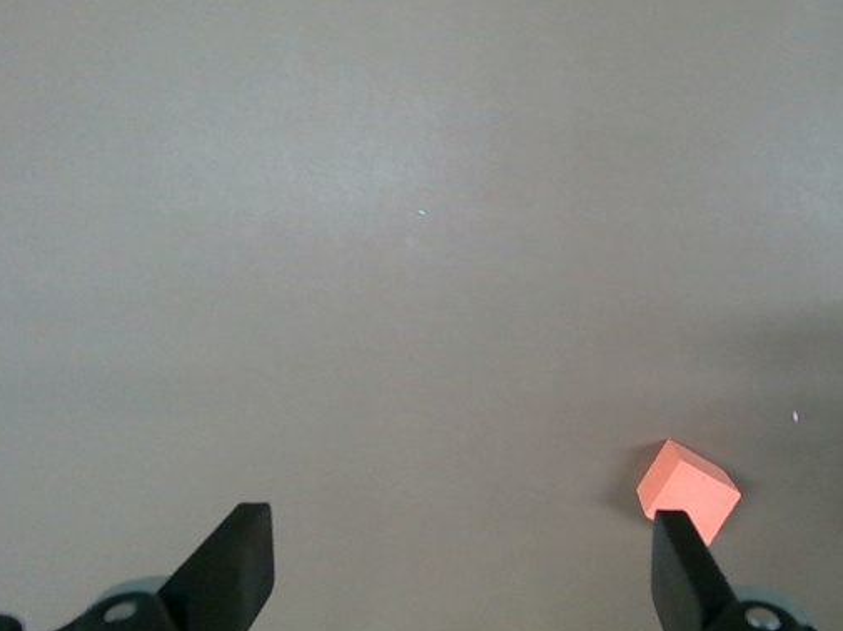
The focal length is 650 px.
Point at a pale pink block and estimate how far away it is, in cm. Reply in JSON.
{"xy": [683, 481], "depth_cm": 55.8}
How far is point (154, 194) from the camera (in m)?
0.62
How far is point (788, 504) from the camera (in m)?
0.61
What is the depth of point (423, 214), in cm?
60.5
